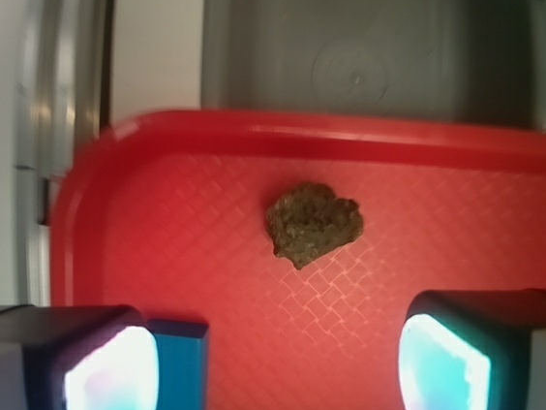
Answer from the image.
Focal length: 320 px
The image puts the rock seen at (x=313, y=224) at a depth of 136 mm.
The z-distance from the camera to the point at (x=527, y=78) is 181 mm.
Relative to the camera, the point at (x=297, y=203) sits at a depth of 139 mm.
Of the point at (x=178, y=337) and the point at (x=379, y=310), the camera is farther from the point at (x=379, y=310).
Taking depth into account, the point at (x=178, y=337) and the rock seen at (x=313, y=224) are 84 mm apart.
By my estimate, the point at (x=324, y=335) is 169 mm from the camera.
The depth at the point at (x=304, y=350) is 168 mm.
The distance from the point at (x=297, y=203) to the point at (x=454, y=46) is 136 mm.
